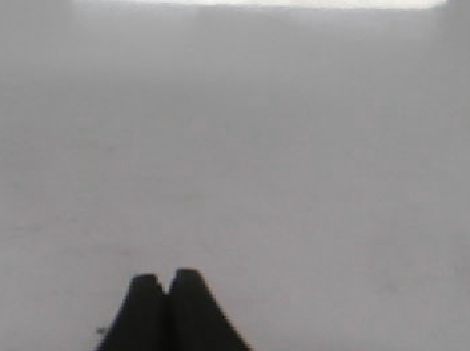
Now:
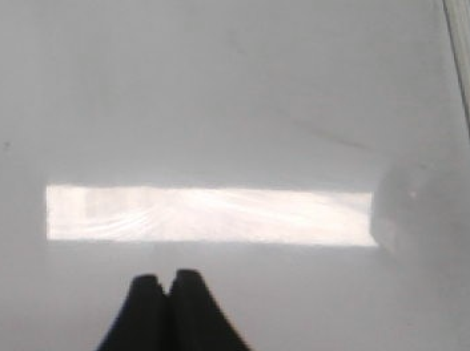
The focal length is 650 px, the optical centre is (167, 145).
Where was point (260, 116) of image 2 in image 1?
out of view
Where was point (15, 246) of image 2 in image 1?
out of view
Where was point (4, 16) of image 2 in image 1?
out of view
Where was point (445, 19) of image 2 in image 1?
out of view
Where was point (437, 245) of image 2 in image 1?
out of view
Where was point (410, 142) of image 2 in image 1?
out of view
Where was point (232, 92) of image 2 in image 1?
out of view
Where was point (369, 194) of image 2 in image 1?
out of view
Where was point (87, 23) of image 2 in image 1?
out of view
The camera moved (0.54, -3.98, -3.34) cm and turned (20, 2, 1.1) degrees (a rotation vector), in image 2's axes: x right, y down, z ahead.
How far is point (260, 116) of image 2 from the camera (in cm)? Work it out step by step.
In image 1: out of view, so can't triangulate
Estimated depth ≈ 24.3 cm
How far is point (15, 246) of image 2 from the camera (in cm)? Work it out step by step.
In image 1: out of view, so can't triangulate
Estimated depth ≈ 21.6 cm
